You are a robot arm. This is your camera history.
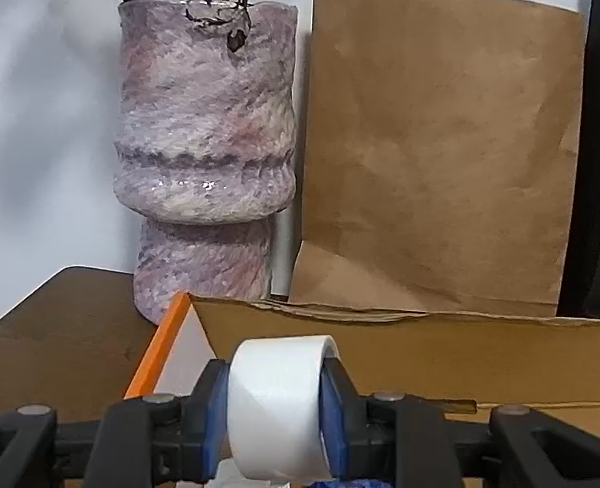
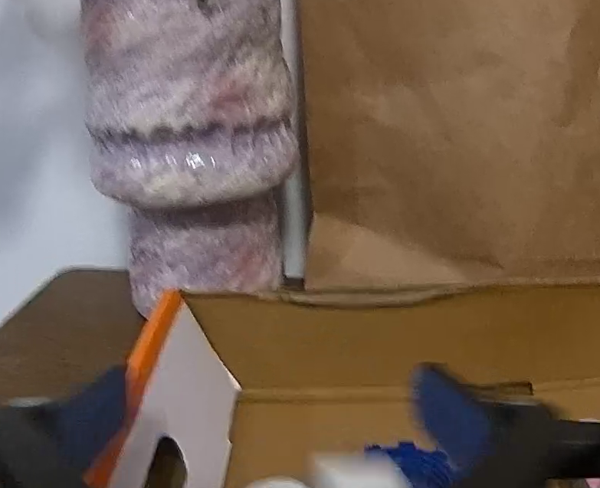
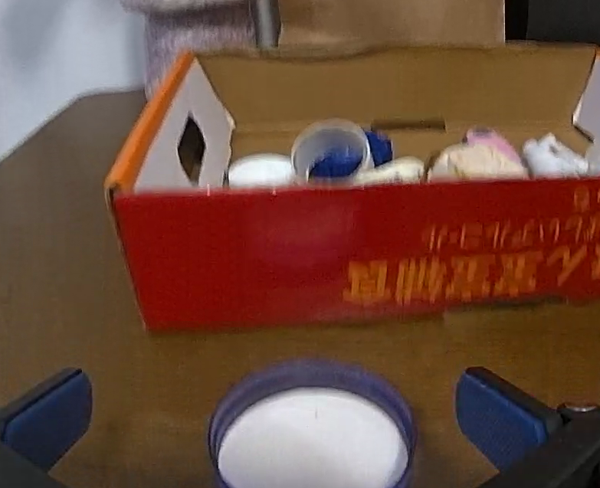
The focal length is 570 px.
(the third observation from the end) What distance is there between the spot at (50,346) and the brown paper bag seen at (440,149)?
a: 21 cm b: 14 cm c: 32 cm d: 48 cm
c
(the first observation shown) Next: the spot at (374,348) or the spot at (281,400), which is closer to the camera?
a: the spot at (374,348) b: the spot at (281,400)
b
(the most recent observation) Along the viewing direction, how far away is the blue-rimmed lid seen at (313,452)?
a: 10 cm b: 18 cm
b
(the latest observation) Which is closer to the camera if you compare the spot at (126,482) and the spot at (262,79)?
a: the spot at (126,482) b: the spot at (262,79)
a
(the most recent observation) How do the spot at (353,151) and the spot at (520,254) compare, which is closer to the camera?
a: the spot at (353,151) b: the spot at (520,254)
b
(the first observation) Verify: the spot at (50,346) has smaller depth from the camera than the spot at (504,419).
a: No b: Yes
a
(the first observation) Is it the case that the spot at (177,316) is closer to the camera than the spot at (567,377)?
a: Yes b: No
a
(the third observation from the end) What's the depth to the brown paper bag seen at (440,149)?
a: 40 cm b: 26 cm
a
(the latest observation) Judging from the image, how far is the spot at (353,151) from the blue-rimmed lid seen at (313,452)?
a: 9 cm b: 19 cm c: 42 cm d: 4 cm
b
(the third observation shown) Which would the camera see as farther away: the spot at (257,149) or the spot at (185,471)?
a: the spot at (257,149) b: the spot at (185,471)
a
